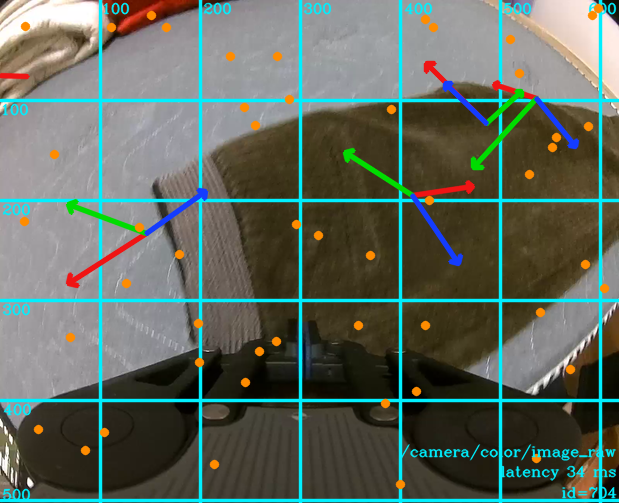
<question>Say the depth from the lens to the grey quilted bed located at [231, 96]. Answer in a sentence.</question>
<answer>The grey quilted bed located at [231, 96] appears at a camera distance of 0.307 m.</answer>
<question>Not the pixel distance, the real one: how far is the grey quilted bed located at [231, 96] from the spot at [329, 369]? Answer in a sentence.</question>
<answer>The grey quilted bed located at [231, 96] and the spot at [329, 369] are 0.332 m apart.</answer>
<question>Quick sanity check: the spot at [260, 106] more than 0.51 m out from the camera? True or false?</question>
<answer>false</answer>
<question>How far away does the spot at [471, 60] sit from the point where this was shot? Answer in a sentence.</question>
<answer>From where the picture was taken, the spot at [471, 60] is about 0.369 m away.</answer>
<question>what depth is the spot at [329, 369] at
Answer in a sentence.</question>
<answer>The estimated depth of the spot at [329, 369] from the camera is 0.097 m.</answer>
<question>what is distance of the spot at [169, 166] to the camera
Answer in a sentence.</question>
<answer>Measured from the camera, the spot at [169, 166] is 0.260 m away.</answer>
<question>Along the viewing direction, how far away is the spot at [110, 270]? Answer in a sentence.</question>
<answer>The z-distance from the camera to the spot at [110, 270] is 0.215 m.</answer>
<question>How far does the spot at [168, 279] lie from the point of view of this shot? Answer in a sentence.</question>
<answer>The camera sees the spot at [168, 279] at a depth of 0.212 m.</answer>
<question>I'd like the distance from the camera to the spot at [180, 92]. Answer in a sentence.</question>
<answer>Measured from the camera, the spot at [180, 92] is 0.322 m away.</answer>
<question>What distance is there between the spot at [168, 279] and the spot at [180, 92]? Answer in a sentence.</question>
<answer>Taking depth into account, the spot at [168, 279] and the spot at [180, 92] are 0.275 m apart.</answer>
